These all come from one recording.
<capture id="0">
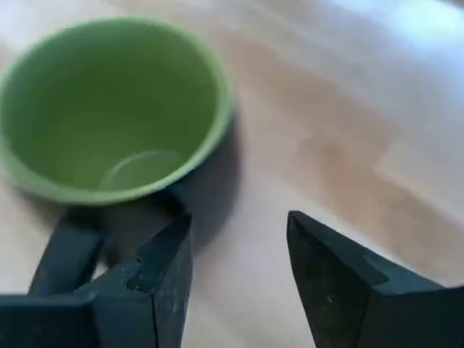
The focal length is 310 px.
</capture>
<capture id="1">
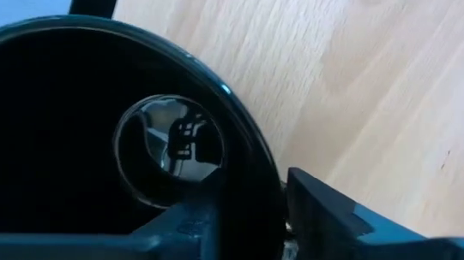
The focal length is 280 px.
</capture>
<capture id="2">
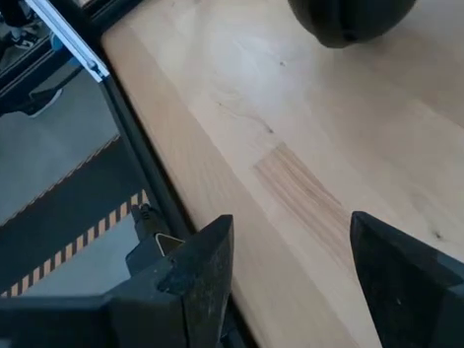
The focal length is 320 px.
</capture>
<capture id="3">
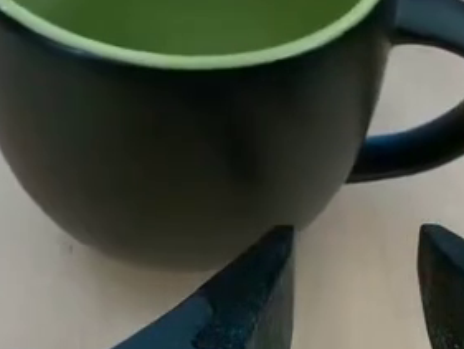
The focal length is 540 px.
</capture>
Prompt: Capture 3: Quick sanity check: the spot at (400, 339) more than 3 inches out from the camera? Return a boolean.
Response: true

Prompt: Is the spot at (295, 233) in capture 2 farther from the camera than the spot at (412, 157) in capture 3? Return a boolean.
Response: true

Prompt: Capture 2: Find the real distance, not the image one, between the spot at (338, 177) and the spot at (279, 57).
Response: approximately 5.8 inches

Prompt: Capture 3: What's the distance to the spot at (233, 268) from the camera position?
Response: approximately 3.3 inches

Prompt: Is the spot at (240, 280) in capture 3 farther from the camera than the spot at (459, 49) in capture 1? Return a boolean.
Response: false

